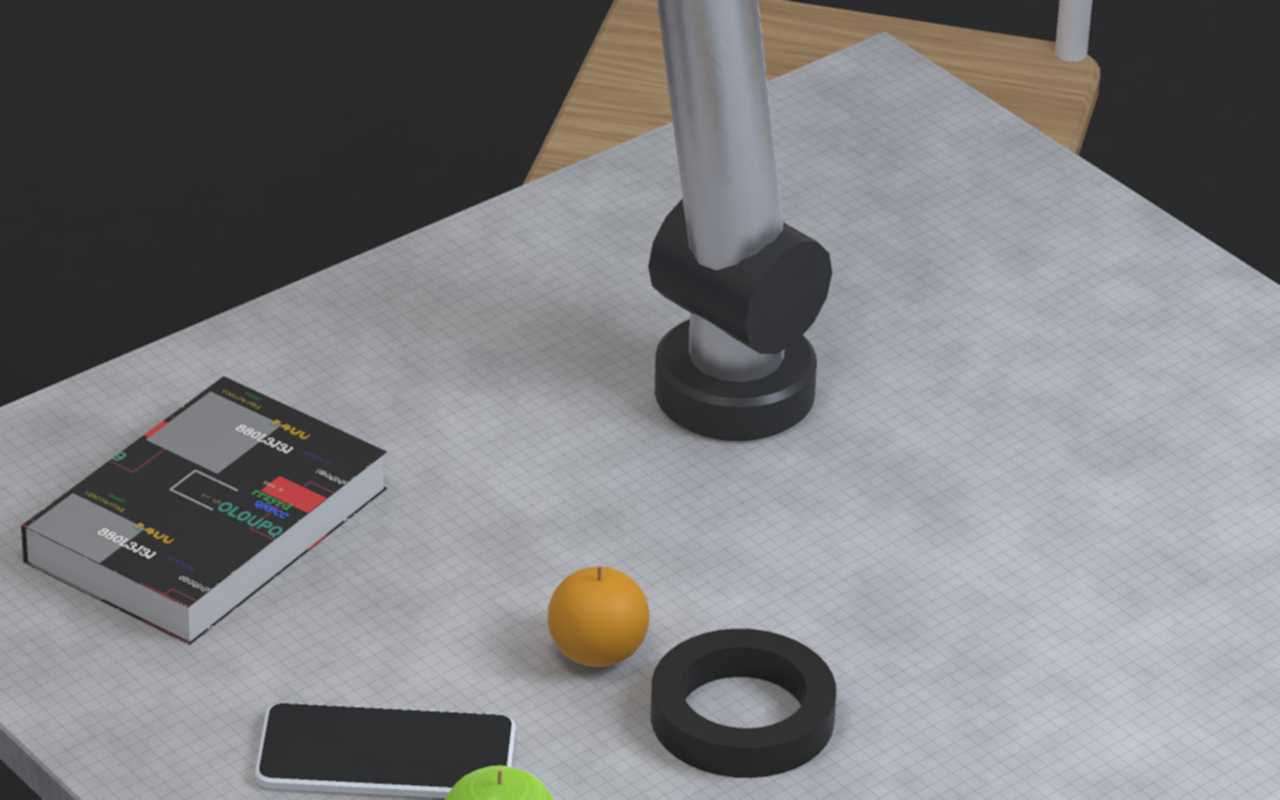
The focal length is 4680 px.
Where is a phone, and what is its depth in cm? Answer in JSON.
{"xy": [378, 749], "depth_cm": 280.4}
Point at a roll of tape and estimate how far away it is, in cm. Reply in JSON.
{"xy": [737, 743], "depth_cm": 279.2}
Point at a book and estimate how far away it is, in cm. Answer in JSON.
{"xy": [204, 509], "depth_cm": 295.1}
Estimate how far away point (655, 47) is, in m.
4.105
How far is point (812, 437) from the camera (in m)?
3.079
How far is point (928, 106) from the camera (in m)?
3.405
